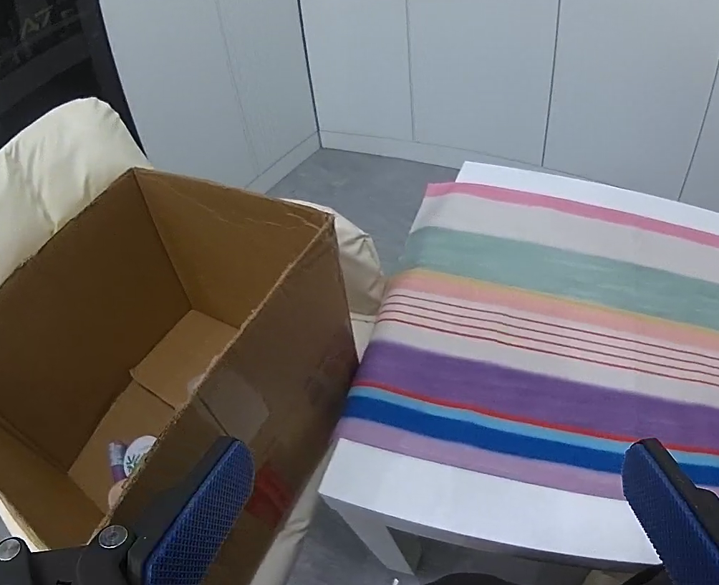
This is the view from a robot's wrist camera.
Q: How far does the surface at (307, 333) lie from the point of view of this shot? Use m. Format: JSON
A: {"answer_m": 0.329}
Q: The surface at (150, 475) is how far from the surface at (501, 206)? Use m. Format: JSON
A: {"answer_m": 0.532}
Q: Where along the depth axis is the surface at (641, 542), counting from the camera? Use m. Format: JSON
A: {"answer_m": 0.256}
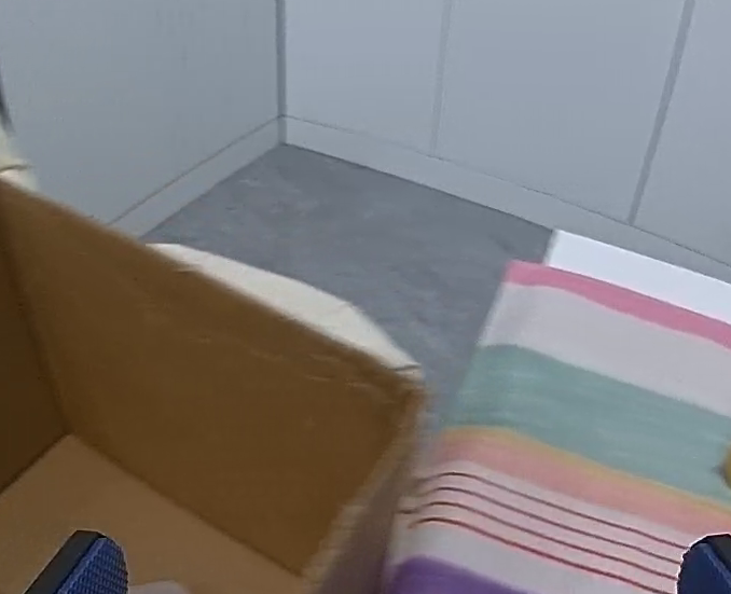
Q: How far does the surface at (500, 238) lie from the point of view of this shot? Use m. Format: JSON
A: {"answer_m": 1.400}
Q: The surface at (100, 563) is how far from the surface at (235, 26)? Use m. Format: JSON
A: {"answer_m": 1.450}
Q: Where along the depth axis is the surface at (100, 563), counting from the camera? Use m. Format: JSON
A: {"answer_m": 0.096}
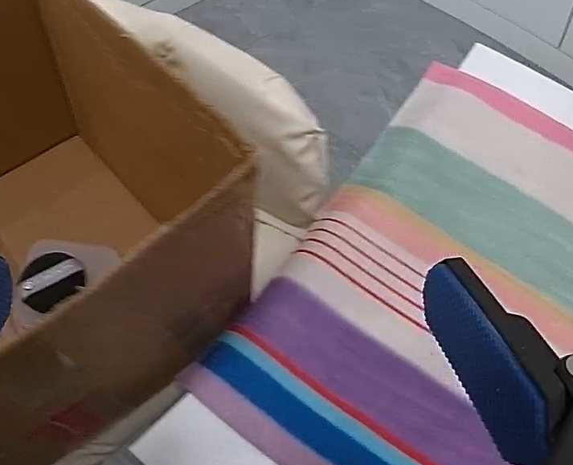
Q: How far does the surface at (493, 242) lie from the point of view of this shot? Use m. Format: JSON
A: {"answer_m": 0.394}
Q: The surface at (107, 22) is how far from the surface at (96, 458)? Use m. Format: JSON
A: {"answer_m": 0.339}
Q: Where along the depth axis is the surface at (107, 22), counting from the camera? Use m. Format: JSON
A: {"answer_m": 0.268}
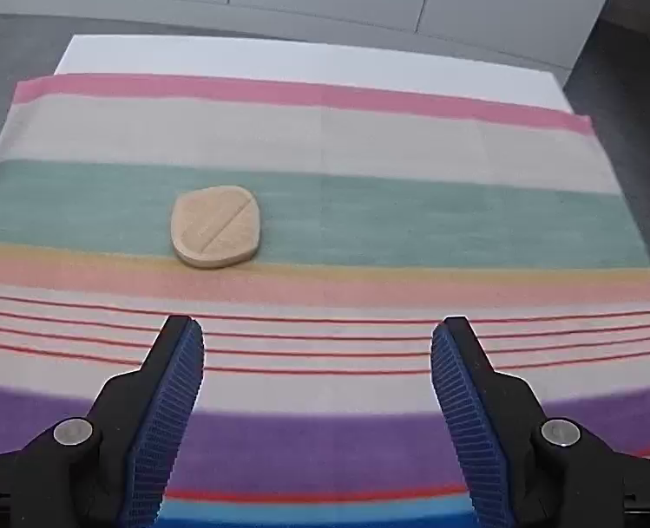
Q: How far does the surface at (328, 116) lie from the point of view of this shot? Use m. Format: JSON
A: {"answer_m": 0.461}
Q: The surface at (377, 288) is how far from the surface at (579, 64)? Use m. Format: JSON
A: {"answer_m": 1.409}
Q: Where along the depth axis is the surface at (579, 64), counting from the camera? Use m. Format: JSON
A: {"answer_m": 1.408}
